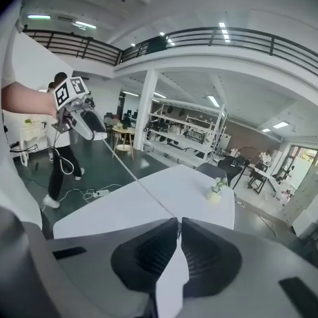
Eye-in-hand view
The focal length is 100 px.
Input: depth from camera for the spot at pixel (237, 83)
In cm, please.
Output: about 195.4 cm
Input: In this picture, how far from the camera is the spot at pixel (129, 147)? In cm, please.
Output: about 276.0 cm
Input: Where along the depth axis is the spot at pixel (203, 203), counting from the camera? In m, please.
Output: about 0.617 m
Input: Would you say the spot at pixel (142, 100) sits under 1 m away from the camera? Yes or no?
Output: no
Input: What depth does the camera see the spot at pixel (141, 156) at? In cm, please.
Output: about 308.5 cm
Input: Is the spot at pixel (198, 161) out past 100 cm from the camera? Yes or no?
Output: yes
